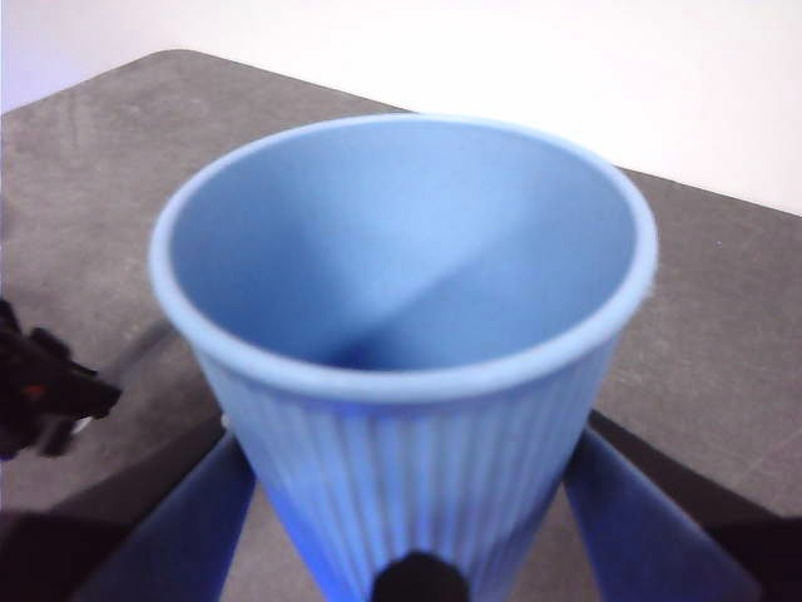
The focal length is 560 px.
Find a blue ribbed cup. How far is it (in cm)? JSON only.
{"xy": [402, 294], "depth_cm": 13.5}
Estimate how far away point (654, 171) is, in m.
0.741
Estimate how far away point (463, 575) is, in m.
0.089
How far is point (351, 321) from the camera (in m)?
0.137
